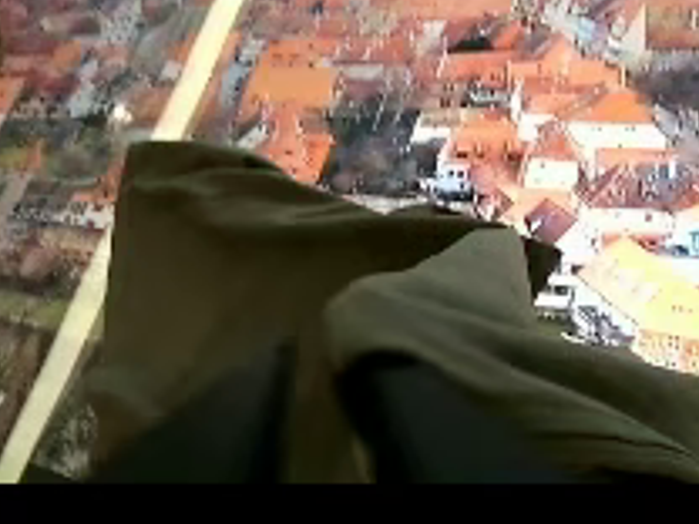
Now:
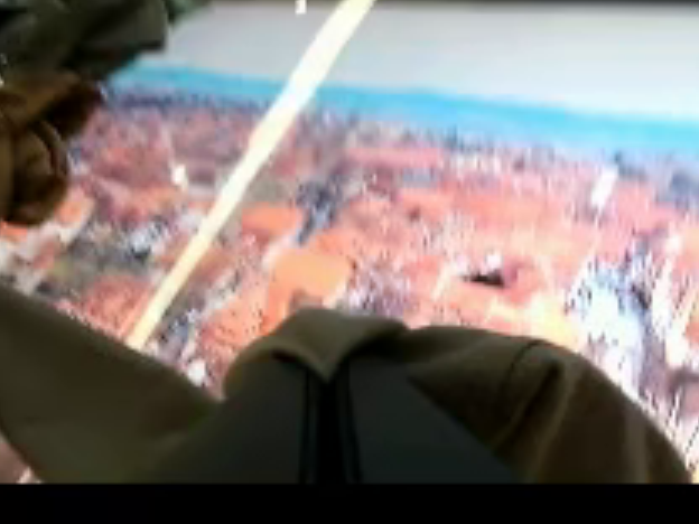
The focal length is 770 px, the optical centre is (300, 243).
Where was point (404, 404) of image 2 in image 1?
on the gripper
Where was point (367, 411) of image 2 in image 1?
on the gripper
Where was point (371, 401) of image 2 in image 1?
on the gripper
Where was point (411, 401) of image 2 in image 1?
on the gripper
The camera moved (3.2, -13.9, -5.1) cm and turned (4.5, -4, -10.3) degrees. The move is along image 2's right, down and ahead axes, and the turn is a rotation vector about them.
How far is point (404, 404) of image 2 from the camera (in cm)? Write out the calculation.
Same point in image 1: it moves with the camera, so can't triangulate
Depth ≈ 12.6 cm
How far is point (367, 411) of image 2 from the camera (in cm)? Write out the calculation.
Same point in image 1: it moves with the camera, so can't triangulate
Depth ≈ 12.5 cm
